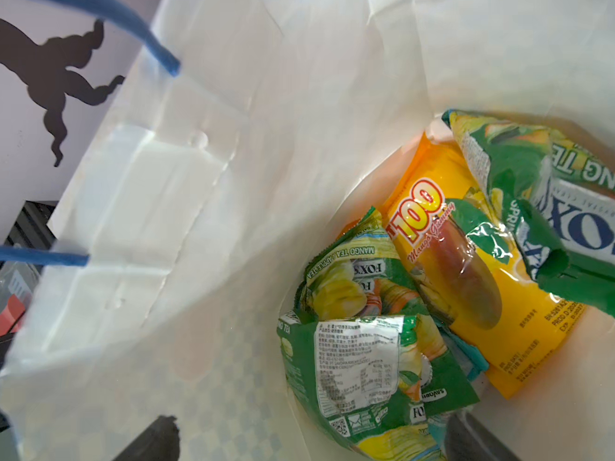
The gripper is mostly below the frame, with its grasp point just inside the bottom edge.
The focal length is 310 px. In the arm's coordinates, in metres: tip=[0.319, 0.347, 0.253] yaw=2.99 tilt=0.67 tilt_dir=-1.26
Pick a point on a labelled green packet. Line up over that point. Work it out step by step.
Labelled green packet: pixel (360, 367)
Where the gripper would land: (375, 359)
Gap right in the image ≈ -0.010 m
Gap up in the image ≈ -0.006 m
Image right, in the arm's axes = (cos(yaw), sin(yaw)) = (cos(2.99), sin(2.99)) = (-0.989, 0.151)
Image up, in the arm's axes = (-sin(yaw), cos(yaw)) = (-0.151, -0.989)
Move = gap right × image right + gap up × image up = -0.010 × (-0.989, 0.151) + (-0.006) × (-0.151, -0.989) = (0.011, 0.004) m
Target = tip + move = (0.319, 0.347) + (0.011, 0.004) = (0.330, 0.351) m
Length of the move = √(0.011² + 0.004²) = 0.012 m
Lined up before the move (within 0.02 m)? 0.012 < 0.02, so yes
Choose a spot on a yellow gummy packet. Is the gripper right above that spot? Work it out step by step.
Yellow gummy packet: pixel (458, 276)
Where the gripper would land: (375, 359)
Gap right in the image ≈ 0.058 m
Gap up in the image ≈ 0.054 m
Image right, in the arm's axes = (cos(yaw), sin(yaw)) = (cos(2.99), sin(2.99)) = (-0.989, 0.151)
Image up, in the arm's axes = (-sin(yaw), cos(yaw)) = (-0.151, -0.989)
Move = gap right × image right + gap up × image up = 0.058 × (-0.989, 0.151) + 0.054 × (-0.151, -0.989) = (-0.066, -0.045) m
Target = tip + move = (0.319, 0.347) + (-0.066, -0.045) = (0.253, 0.302) m
Length of the move = √((-0.066)² + (-0.045)²) = 0.080 m
Lined up (within 0.02 m)? 0.080 ≥ 0.02, so no
